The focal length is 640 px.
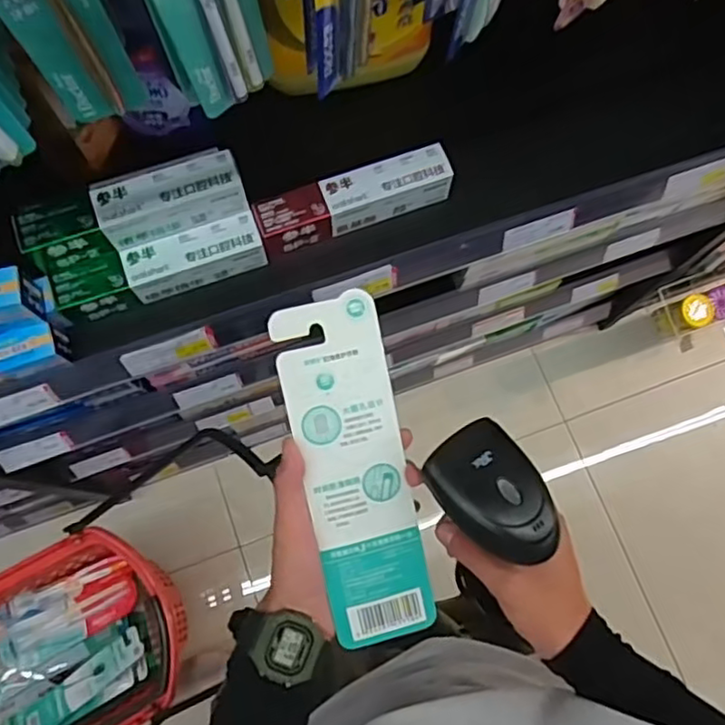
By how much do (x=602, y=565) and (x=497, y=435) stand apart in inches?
47.35

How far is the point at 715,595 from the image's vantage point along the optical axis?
1586 millimetres

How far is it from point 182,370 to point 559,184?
630mm

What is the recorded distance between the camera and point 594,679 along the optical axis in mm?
411

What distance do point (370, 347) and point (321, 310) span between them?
0.040 meters

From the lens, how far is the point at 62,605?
3.613 feet

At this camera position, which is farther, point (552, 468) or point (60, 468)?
point (552, 468)

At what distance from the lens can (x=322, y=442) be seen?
1.371 feet

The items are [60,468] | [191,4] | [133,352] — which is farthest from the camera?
[60,468]

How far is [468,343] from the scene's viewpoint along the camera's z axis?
1268 millimetres

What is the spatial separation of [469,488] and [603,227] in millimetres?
664

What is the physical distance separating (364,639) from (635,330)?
49.66 inches

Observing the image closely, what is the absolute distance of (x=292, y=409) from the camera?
410mm

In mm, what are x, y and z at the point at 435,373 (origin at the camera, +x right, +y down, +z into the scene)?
(158, 25, 1380)

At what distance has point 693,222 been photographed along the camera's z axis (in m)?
1.012

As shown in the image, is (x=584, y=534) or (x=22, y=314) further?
(x=584, y=534)

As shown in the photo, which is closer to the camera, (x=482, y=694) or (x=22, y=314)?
(x=482, y=694)

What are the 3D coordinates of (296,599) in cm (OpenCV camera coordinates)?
(-4.3, 15.4, 41.4)

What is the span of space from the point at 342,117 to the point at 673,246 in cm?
70.3

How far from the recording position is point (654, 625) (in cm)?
137.5

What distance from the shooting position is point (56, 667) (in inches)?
42.19

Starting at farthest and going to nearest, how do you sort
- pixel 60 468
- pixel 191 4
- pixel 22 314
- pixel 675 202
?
pixel 60 468 → pixel 675 202 → pixel 22 314 → pixel 191 4

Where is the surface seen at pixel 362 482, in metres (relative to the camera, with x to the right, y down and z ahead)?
(0.000, 0.080, 0.425)
